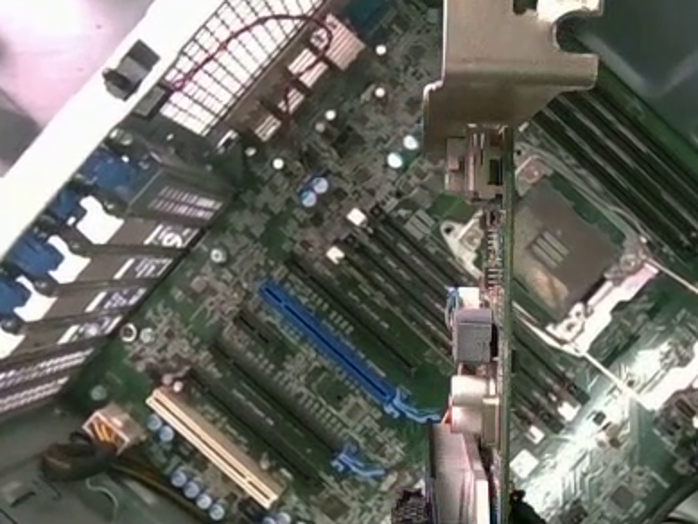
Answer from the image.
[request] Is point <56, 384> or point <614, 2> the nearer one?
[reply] point <614, 2>
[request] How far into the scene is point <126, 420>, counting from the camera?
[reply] 15.1 inches
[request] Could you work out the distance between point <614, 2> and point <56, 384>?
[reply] 12.9 inches
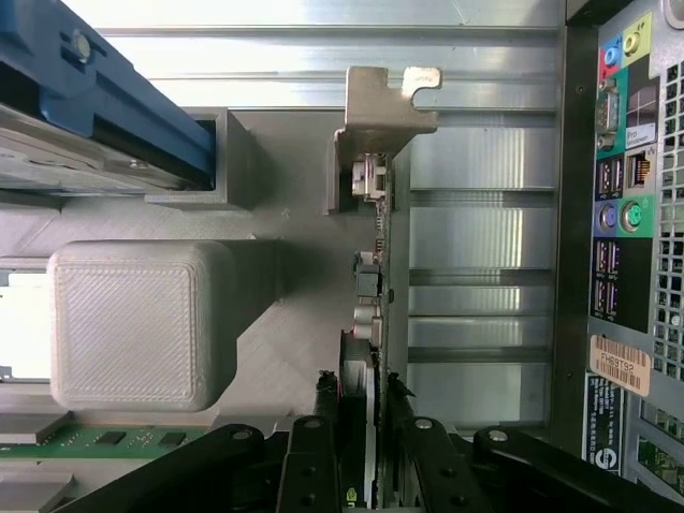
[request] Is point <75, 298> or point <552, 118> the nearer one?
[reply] point <75, 298>
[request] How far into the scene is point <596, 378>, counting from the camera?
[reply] 7.8 inches
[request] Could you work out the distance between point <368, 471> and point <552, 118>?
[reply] 7.3 inches
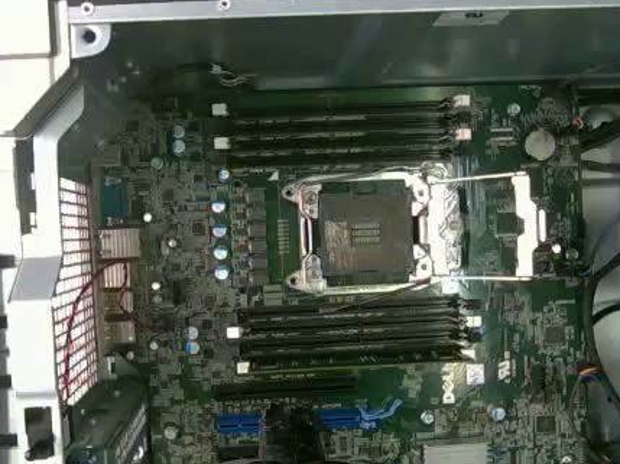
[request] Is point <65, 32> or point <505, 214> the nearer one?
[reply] point <65, 32>
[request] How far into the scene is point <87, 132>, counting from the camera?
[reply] 10.2 inches
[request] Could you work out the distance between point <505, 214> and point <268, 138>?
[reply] 6.2 inches
